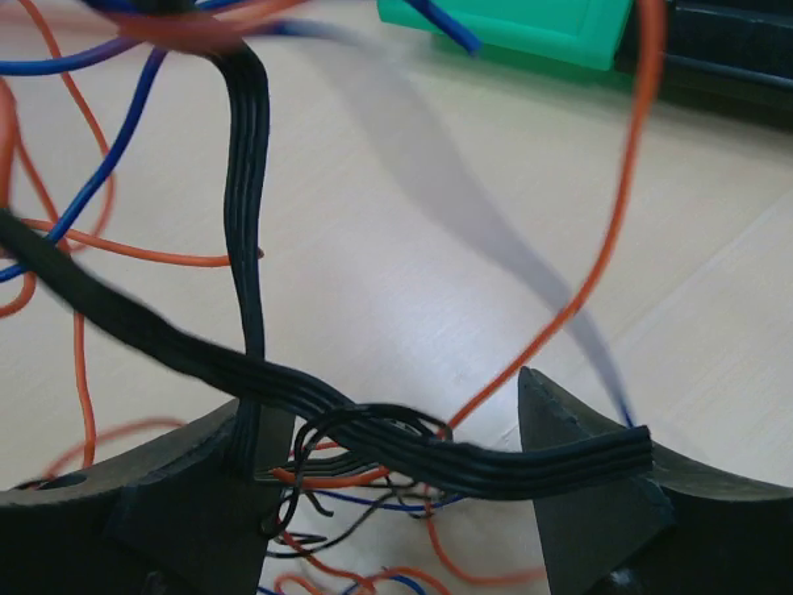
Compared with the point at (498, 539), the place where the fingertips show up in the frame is higher.
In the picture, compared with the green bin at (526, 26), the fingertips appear lower.
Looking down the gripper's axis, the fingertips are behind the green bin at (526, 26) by 16.3 cm.
